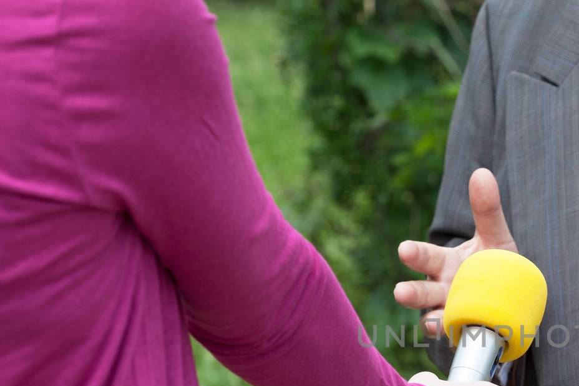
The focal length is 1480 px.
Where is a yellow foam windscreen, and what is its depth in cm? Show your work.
Position in the image: (497, 299)
Endpoints: (453, 281), (543, 316)
Apparent span = sqrt((543 - 453)^2 + (316 - 281)^2) = 97 px
Real span: about 8.6 cm
Distance from the camera = focal length * real span / apparent span = 1480 * 8.6 / 97 = 131.2 cm
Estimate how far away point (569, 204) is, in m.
1.467
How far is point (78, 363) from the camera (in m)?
1.024
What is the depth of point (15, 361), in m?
1.008
